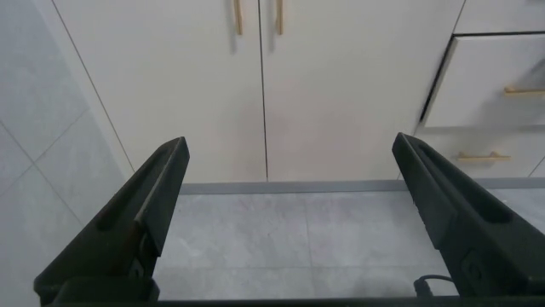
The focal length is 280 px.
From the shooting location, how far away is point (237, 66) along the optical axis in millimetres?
646

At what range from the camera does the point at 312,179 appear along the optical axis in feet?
2.977

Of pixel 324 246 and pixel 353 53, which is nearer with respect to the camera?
pixel 353 53

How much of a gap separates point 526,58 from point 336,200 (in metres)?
0.641

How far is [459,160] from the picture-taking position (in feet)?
2.828

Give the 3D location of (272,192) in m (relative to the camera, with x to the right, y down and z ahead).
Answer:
(0.008, 0.127, 1.022)

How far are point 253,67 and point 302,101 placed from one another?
0.499ft

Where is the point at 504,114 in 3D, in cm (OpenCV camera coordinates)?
(65.3, -12.0, 75.9)

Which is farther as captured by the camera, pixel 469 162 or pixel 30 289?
pixel 469 162

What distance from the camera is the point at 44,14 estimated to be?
556mm

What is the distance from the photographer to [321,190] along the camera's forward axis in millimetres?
1018

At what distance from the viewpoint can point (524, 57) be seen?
25.60 inches

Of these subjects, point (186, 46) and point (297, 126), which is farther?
point (297, 126)

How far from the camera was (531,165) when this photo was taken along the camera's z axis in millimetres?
906

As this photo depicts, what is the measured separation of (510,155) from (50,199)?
1265 millimetres

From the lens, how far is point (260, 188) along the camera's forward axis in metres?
1.010

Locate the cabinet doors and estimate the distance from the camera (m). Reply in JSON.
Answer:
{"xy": [255, 77], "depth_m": 0.666}

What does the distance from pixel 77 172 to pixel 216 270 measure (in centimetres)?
45.2
